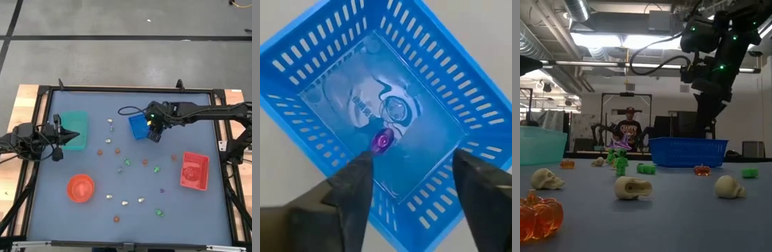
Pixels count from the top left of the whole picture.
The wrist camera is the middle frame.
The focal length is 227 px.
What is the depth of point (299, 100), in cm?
17.9
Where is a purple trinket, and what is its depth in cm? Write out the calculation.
Position in the image: (383, 141)
Opposite edges: (374, 151), (391, 130)
Size in the image = √((391 - 374)² + (151 - 130)²) = 27 px
Actual size ≈ 2.3 cm
Depth = focal length · actual size / size in the image = 227 · 2.3 / 27 = 19.3 cm
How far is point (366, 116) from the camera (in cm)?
19.4
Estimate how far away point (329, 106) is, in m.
0.19
